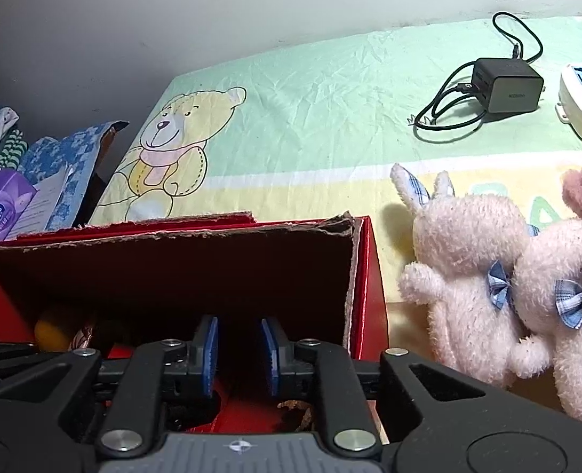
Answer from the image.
the spot at (301, 174) depth estimate: 37.6 centimeters
the spot at (202, 280) camera range: 21.4 centimeters
the spot at (446, 260) camera range: 21.2 centimeters
the spot at (332, 296) or the spot at (366, 102) in front: the spot at (332, 296)
measured depth of the spot at (186, 56): 58.6 centimeters
